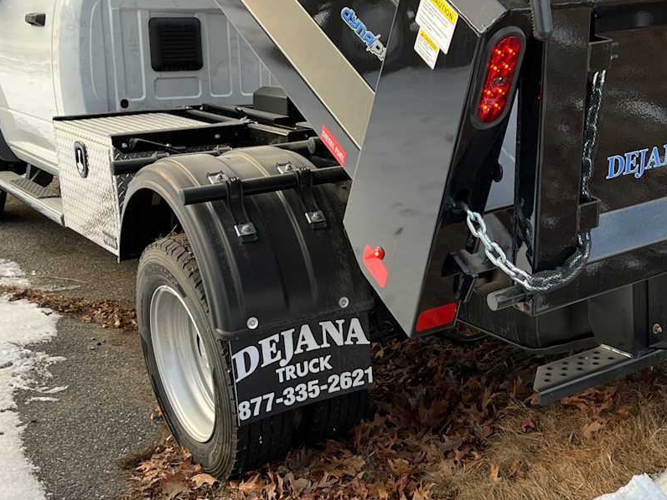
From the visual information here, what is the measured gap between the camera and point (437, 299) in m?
2.60

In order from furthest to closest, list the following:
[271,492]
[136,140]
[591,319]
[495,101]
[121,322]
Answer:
1. [121,322]
2. [136,140]
3. [271,492]
4. [591,319]
5. [495,101]

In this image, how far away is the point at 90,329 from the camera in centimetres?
560

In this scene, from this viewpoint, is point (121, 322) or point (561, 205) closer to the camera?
point (561, 205)

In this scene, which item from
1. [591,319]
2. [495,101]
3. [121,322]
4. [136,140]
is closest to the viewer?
[495,101]

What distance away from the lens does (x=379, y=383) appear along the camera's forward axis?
180 inches

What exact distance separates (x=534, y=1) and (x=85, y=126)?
3.26 metres

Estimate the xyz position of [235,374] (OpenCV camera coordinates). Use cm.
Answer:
(-32, 42, 353)

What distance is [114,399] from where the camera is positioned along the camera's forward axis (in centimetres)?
480

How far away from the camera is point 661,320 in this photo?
3147 millimetres

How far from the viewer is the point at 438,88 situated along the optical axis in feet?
7.91

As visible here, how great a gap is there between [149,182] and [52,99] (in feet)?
6.68

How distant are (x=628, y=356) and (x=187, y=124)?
101 inches

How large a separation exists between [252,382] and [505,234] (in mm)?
1324

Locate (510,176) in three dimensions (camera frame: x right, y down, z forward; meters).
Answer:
(0.45, -0.19, 2.58)

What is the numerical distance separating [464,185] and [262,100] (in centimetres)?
264

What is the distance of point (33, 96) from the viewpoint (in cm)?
595

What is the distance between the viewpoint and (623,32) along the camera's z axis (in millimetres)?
2580

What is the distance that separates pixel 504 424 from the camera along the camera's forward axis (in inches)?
160

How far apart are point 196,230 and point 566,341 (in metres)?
1.30

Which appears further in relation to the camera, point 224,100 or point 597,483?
point 224,100

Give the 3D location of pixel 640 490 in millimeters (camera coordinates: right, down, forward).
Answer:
(975, 768, 3185)

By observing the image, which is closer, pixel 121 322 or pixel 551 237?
pixel 551 237
